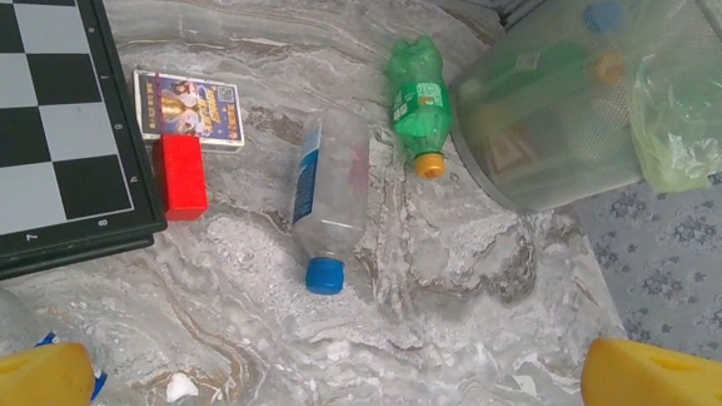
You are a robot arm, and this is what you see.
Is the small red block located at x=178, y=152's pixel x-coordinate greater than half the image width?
no
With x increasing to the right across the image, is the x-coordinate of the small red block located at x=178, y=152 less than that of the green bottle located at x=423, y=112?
yes
